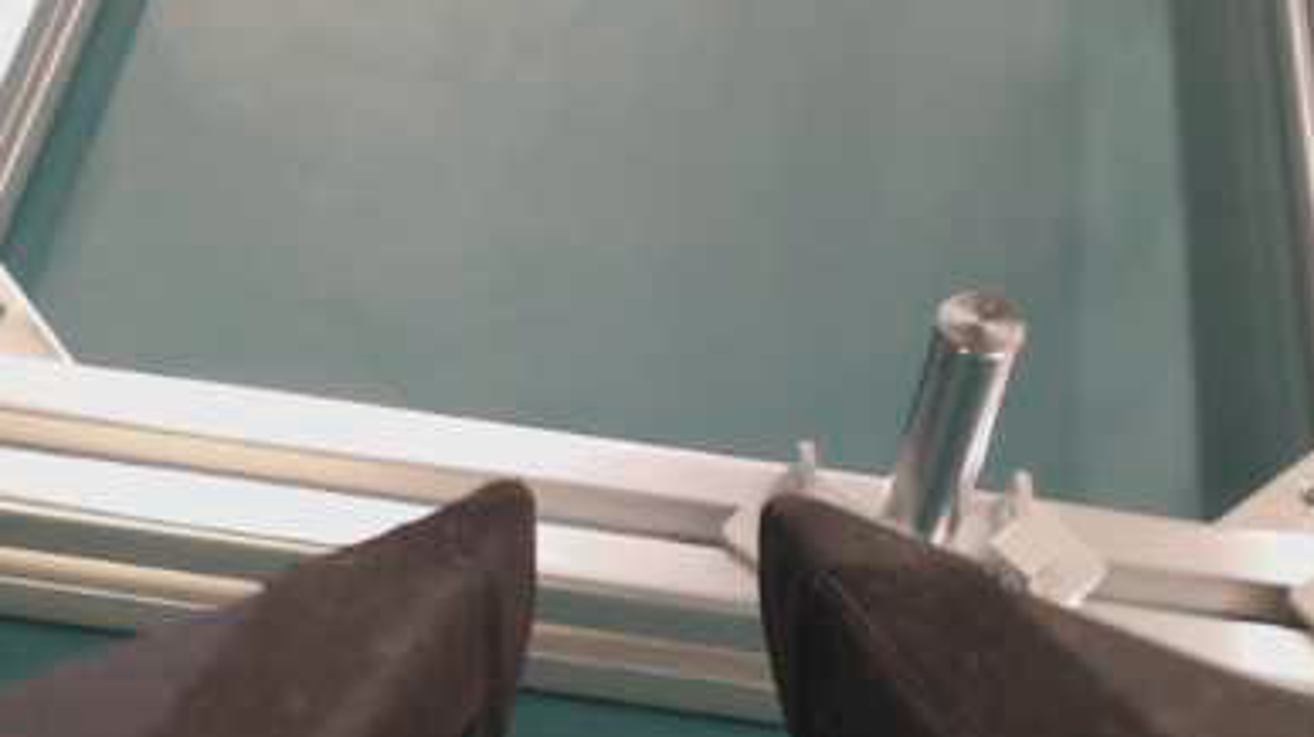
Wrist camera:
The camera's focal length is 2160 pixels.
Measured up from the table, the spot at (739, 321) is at 0.0 cm.
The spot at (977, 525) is 2.8 cm above the table.
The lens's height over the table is 28.8 cm.
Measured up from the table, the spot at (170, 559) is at 1.7 cm.
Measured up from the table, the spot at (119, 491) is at 2.5 cm.
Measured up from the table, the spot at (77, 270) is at 0.0 cm.
